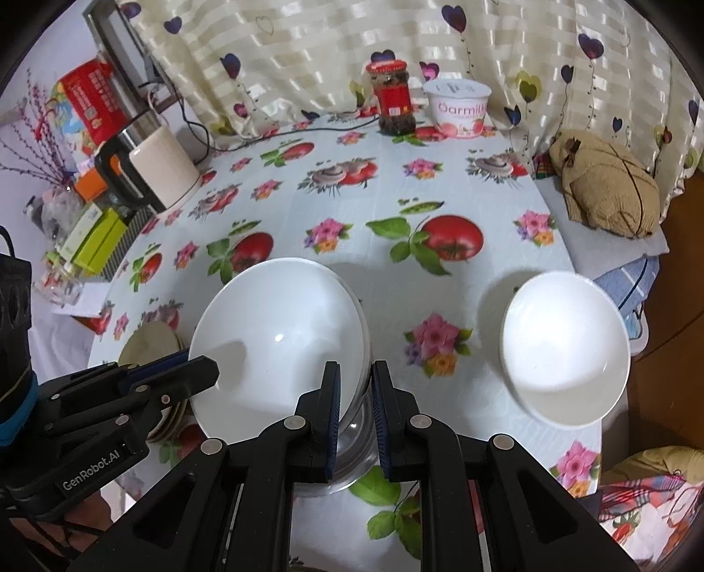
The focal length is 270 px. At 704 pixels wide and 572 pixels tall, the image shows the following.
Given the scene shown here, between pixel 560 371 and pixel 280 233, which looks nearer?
pixel 560 371

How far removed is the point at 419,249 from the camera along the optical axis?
0.884 ft

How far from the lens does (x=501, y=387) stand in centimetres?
18.5

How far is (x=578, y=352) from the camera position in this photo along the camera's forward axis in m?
0.157

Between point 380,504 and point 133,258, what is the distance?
61.5 cm

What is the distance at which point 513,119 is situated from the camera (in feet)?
1.202

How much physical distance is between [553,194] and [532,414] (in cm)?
54.4

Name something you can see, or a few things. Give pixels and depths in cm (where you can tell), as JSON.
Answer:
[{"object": "smaller white bowl", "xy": [566, 348], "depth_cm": 16.6}, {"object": "glass bowl", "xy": [352, 449]}]

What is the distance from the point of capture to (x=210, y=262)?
345 mm

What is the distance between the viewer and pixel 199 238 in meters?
0.387

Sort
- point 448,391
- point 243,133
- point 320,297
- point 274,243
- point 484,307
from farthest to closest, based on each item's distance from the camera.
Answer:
point 243,133
point 274,243
point 484,307
point 448,391
point 320,297

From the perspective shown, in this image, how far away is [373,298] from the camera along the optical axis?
25.4 cm

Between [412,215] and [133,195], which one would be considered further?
[133,195]

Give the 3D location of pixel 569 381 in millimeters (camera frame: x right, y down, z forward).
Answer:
(183, 69, 165)

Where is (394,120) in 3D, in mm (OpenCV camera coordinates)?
(71, -297, 374)

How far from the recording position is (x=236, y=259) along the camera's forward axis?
33.3 cm

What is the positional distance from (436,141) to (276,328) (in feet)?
1.287

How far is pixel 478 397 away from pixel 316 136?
0.524 metres
